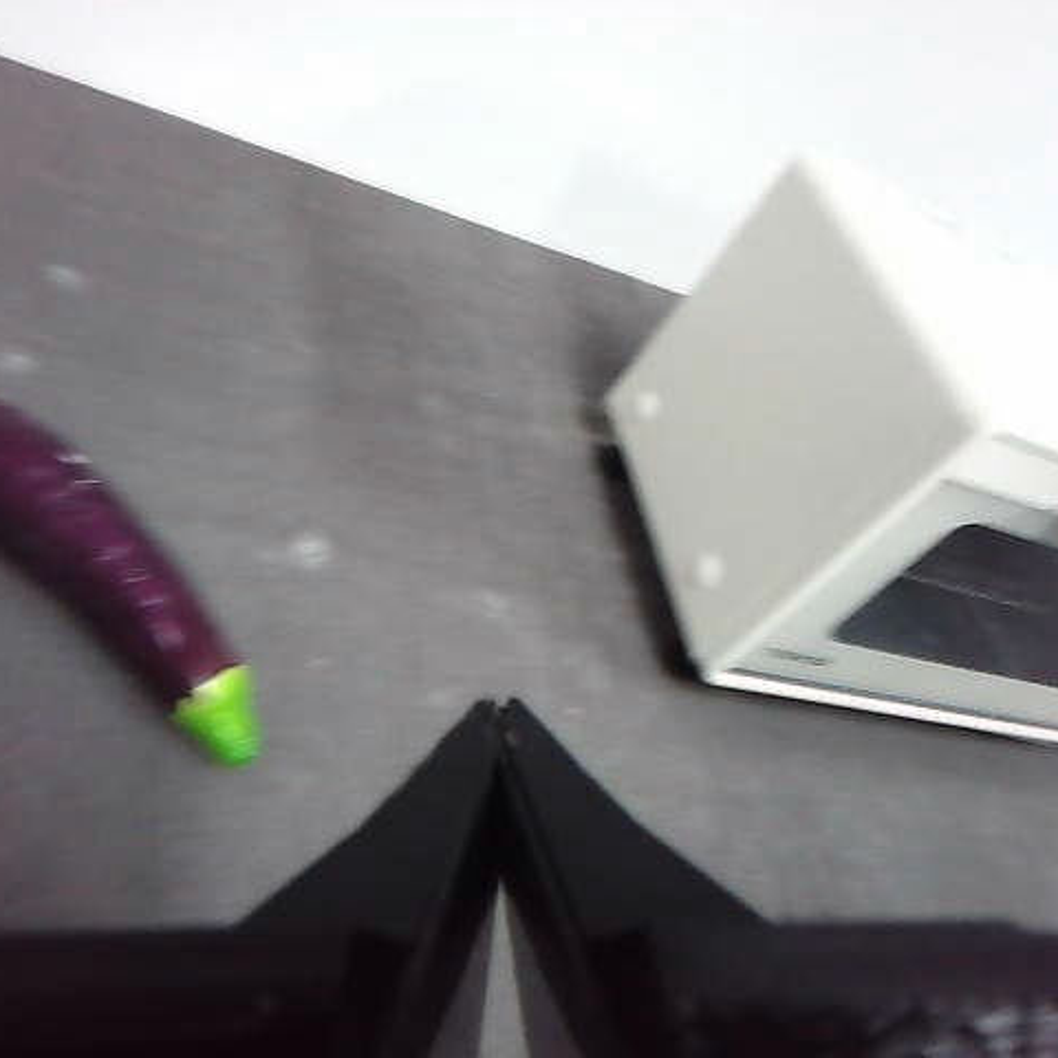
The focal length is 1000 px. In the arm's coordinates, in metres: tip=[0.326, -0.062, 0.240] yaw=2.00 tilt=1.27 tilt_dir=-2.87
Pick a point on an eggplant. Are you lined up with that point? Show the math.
Eggplant: pixel (31, 494)
Spot straight below the gripper: below the image
Gap right in the image ~ -0.093 m
Gap up in the image ~ 0.201 m
Image right, in the arm's axes = (cos(yaw), sin(yaw)) = (cos(2.00), sin(2.00)) = (-0.416, 0.909)
Image up, in the arm's axes = (-sin(yaw), cos(yaw)) = (-0.909, -0.416)
Move = gap right * image right + gap up * image up = -0.093 * (-0.416, 0.909) + 0.201 * (-0.909, -0.416) = (-0.144, -0.168) m
New position = tip + move = (0.326, -0.062) + (-0.144, -0.168) = (0.182, -0.230) m
Distance to move = sqrt((-0.144)**2 + (-0.168)**2) = 0.221 m
Lined up (within 0.02 m)? 0.221 >= 0.02, so no
